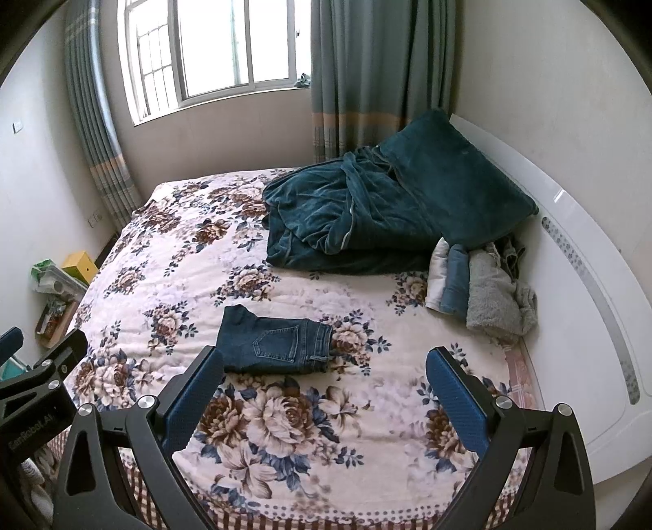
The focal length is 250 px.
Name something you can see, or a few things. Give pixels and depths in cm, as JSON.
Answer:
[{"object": "jeans", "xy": [275, 347], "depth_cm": 65.2}]

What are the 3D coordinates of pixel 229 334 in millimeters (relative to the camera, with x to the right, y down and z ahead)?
(-274, 169, 677)

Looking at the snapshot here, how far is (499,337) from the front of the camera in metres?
0.695

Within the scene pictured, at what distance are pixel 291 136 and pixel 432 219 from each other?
1.155 m

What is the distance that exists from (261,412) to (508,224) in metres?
0.978

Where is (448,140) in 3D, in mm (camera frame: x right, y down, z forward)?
(524, -570, 852)

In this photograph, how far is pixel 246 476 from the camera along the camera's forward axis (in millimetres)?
440

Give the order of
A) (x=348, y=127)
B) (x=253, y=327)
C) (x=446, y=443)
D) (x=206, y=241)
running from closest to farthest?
(x=446, y=443)
(x=253, y=327)
(x=206, y=241)
(x=348, y=127)

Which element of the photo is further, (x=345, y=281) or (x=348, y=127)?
(x=348, y=127)

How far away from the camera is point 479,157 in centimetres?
76.5

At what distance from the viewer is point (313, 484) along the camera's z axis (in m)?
0.438

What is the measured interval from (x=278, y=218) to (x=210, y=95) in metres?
1.236

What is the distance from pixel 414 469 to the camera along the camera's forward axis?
451 mm

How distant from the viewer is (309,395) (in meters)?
0.602

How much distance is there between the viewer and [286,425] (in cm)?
54.4

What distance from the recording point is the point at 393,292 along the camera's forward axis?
0.836m

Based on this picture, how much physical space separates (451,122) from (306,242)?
4.072 feet

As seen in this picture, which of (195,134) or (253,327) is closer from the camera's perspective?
(253,327)
